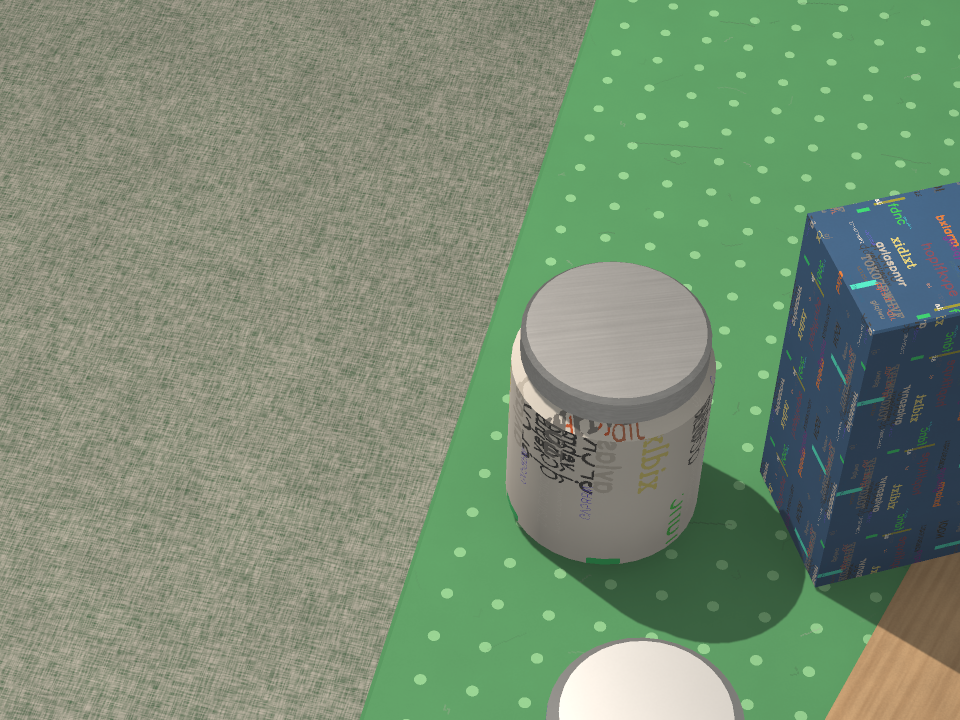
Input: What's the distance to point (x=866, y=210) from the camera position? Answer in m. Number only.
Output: 0.839
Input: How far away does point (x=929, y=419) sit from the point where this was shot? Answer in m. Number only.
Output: 0.851
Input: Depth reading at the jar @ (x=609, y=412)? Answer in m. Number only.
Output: 0.850
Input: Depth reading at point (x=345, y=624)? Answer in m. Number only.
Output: 1.943
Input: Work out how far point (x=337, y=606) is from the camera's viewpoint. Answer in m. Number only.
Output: 1.955
